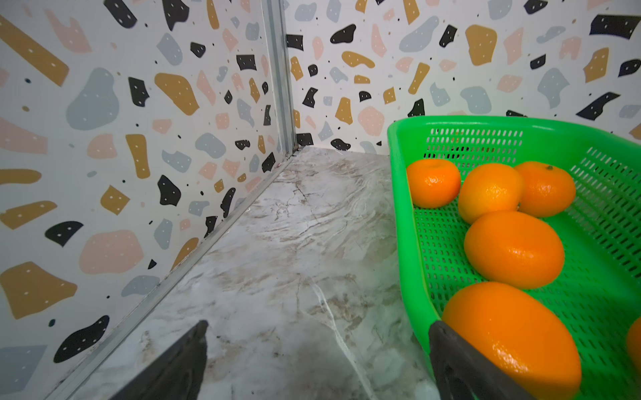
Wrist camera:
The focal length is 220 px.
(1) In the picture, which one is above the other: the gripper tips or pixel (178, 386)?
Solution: The gripper tips.
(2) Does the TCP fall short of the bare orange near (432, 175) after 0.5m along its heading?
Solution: No.
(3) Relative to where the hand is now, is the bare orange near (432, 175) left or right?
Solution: right
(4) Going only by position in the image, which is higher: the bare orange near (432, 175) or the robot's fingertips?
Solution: The bare orange near (432, 175).
